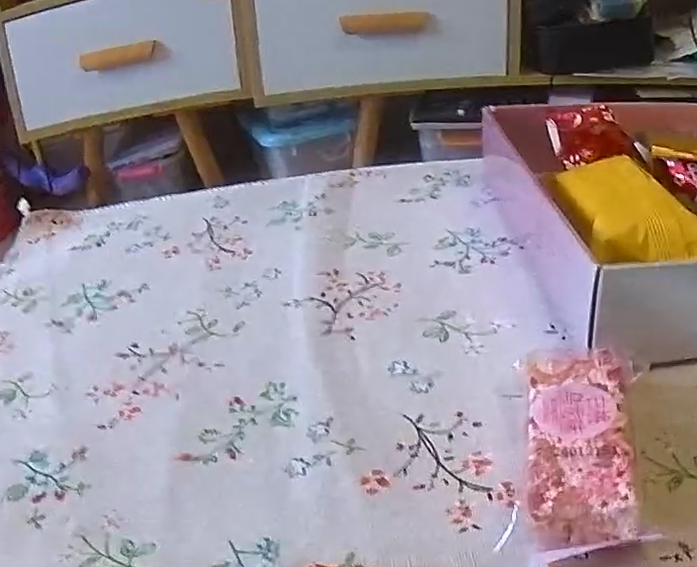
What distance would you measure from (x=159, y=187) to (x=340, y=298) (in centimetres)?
94.6

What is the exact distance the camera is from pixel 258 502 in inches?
9.71

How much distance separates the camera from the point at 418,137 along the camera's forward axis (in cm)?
119.6

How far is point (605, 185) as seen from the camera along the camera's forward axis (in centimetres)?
31.4

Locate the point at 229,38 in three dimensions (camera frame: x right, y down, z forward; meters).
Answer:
(-0.188, -0.366, 1.057)

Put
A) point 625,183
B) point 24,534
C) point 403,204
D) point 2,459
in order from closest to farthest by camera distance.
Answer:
1. point 24,534
2. point 2,459
3. point 625,183
4. point 403,204

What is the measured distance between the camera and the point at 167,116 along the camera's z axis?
1182mm

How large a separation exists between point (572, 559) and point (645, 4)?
1016 millimetres

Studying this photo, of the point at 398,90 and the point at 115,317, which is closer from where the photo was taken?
the point at 115,317

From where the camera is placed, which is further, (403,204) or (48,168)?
(48,168)

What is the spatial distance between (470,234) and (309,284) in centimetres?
9.2

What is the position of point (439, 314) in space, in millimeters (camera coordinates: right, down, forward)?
(41, 14, 330)

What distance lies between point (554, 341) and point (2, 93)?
1.17m

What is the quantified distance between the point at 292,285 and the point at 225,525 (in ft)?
0.49

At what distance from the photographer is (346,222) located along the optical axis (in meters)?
0.42

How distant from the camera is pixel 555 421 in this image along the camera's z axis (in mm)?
224

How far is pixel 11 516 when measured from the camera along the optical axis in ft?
0.84

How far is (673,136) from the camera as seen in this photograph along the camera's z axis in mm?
359

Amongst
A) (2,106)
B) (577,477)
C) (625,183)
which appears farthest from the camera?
(2,106)

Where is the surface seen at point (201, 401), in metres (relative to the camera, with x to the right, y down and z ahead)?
(-0.061, 0.046, 0.298)

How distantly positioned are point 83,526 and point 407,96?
1.02m

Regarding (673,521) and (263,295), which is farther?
(263,295)

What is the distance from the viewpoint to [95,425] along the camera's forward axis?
0.966 ft
